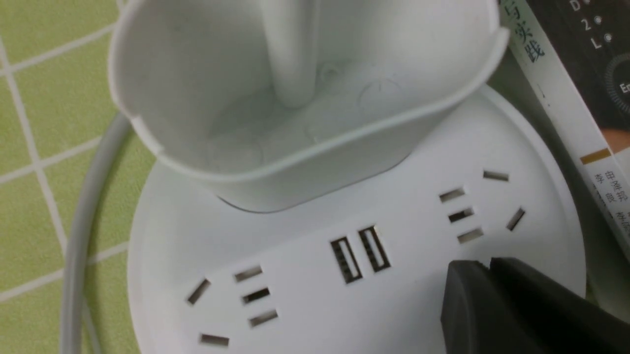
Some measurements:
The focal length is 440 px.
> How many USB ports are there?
Two USB ports
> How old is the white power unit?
Can't tell from the photo
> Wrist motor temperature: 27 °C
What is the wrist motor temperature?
27 °C
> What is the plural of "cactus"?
The plural is "cacti" or "cactuses".
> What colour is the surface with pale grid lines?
It is green.
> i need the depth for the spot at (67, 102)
roughly 16.2 cm
